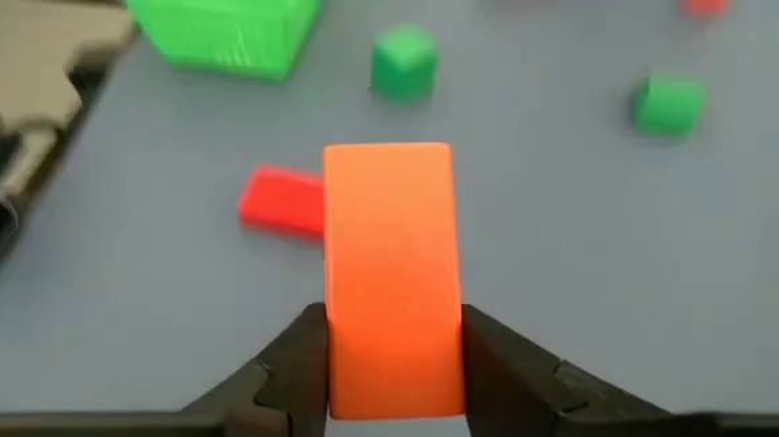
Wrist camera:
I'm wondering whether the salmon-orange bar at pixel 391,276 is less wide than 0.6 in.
no
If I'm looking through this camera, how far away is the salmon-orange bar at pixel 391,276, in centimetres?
~9.0 cm
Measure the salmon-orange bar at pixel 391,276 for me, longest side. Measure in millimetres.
~56 mm
